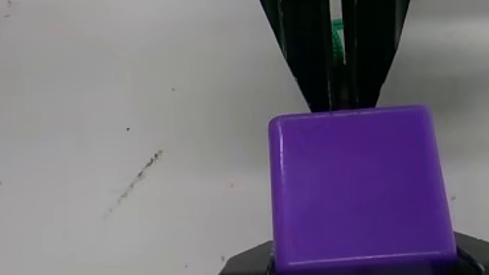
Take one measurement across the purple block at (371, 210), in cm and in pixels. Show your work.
Actual span ≈ 2.7 cm
Edges: (274, 218), (446, 204)
Apparent span = √((446 - 274)² + (218 - 204)²) = 173 px
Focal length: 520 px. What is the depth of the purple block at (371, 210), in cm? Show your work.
Depth = focal length · actual span / apparent span = 520 · 2.7 / 173 = 8.1 cm
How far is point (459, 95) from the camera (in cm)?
12.7
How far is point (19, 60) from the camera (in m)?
0.130
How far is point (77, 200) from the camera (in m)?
0.115
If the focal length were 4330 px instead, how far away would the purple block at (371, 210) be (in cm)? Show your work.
Depth = focal length · actual span / apparent span = 4330 · 2.7 / 173 = 67.6 cm
